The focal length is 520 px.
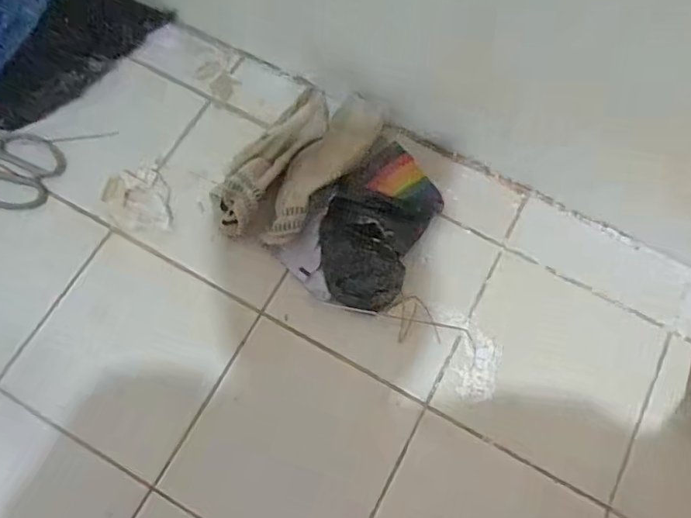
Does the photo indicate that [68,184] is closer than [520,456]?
No

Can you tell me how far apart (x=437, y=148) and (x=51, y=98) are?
0.476 m

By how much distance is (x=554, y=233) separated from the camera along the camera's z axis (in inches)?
25.94

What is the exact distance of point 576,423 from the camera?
54.3 cm

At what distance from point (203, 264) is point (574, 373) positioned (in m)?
0.424

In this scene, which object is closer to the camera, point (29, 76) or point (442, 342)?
point (442, 342)

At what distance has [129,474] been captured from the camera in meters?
0.507

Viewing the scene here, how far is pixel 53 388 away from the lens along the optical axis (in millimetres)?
529

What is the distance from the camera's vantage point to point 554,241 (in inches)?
25.94

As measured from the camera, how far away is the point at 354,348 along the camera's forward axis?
1.836 feet

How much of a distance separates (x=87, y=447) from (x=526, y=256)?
0.501 meters

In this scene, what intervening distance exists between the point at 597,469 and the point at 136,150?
63.8cm

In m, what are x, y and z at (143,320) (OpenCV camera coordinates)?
(-0.221, 0.067, 0.564)

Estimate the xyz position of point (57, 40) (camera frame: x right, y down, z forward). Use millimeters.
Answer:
(-348, -264, 626)

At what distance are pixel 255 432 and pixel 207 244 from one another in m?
0.211

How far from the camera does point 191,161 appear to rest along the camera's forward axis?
2.047ft

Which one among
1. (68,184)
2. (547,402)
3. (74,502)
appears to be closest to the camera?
(74,502)

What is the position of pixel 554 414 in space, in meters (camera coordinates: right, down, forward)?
(0.221, 0.164, 0.546)

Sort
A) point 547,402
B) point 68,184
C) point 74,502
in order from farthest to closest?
point 68,184, point 547,402, point 74,502

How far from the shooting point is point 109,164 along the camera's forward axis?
2.086 feet

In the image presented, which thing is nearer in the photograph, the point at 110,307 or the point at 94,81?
the point at 110,307

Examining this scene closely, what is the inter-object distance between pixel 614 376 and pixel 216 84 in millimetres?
573

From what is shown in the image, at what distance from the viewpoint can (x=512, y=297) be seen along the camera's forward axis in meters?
0.574
